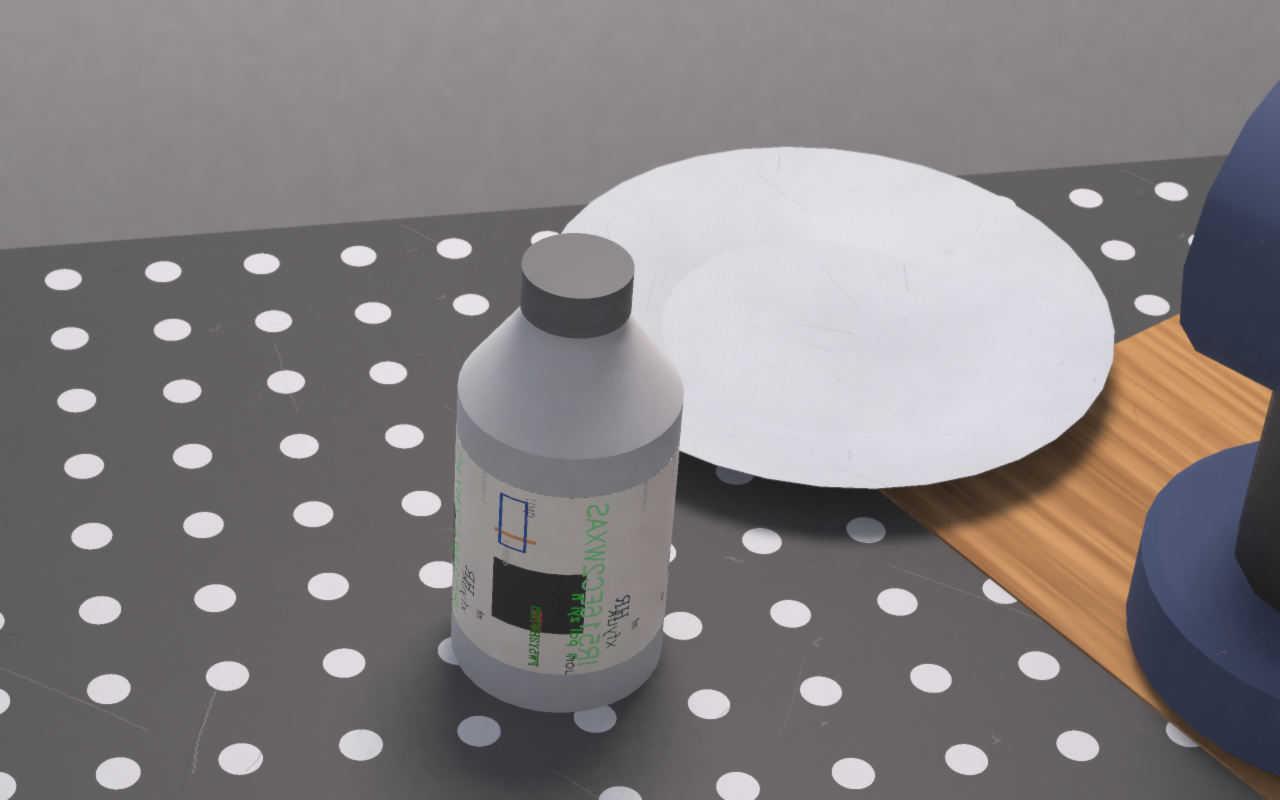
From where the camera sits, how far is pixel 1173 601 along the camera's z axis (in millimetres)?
795

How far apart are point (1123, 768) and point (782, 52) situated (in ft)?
1.990

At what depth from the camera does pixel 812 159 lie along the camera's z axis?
1001mm

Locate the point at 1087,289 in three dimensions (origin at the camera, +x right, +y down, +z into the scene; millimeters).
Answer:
(152, -38, 946)

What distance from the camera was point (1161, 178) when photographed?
3.398 ft

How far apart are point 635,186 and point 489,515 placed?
0.248m

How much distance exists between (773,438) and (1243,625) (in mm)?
168

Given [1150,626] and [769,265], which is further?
[769,265]

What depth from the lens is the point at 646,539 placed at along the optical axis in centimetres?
76.7

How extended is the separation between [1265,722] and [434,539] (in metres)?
0.253

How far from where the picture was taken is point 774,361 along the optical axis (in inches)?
36.35

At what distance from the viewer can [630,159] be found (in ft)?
4.421

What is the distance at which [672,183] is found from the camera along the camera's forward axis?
38.76 inches

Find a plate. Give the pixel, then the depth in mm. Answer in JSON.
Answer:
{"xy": [856, 315], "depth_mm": 947}

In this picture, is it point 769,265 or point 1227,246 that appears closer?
point 1227,246

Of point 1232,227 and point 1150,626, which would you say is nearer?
point 1232,227

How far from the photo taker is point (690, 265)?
0.962 metres

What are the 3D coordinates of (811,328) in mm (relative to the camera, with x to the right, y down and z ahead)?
(58, -24, 939)
